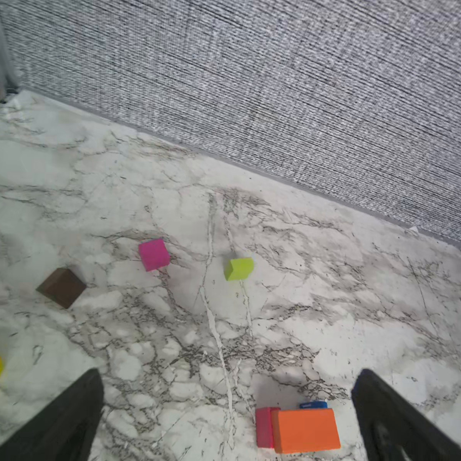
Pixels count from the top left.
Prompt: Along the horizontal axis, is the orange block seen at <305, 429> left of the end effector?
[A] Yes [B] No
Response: [B]

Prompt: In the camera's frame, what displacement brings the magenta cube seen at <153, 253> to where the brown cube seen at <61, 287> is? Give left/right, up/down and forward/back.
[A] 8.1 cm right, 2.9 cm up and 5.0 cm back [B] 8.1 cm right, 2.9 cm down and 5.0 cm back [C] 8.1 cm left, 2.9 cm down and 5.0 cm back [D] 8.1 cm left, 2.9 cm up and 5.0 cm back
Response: [C]

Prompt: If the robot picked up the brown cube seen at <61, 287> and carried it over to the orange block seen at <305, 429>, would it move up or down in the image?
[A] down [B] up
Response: [A]

